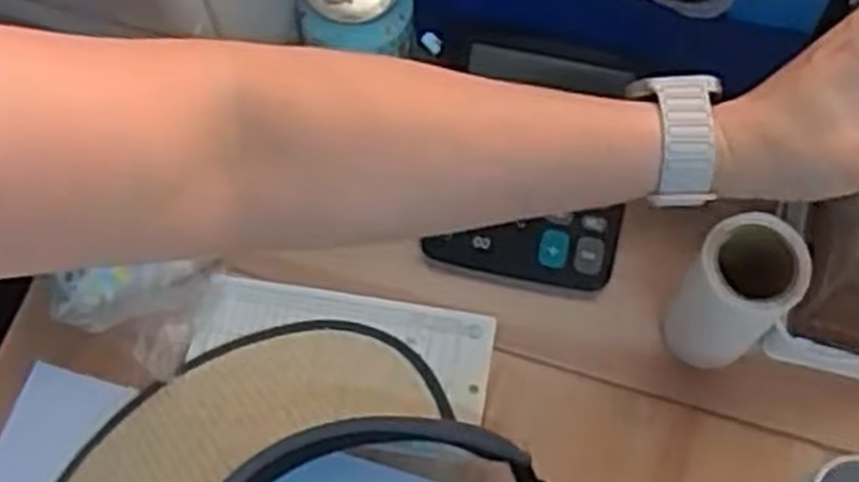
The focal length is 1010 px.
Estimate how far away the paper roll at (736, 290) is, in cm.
56.2
